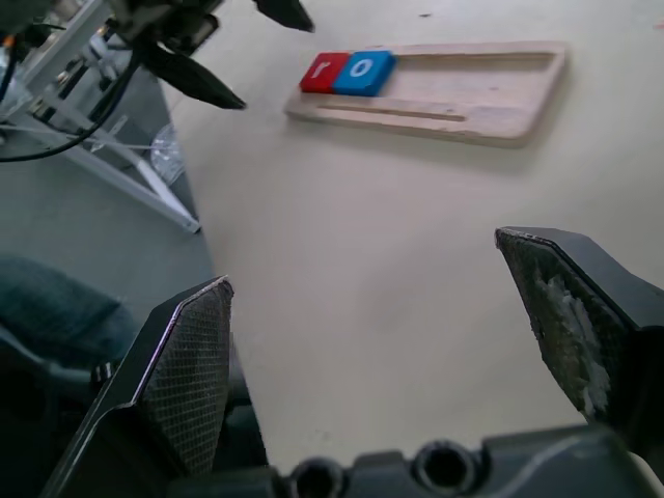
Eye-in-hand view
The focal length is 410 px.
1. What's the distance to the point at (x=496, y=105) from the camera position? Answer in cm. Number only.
21.0
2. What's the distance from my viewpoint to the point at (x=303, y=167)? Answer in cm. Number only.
25.8
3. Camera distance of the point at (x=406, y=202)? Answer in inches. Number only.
8.2
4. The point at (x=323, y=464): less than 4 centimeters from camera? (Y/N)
N
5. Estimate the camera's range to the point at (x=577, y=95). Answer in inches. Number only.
7.7
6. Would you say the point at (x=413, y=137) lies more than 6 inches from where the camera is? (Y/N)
Y
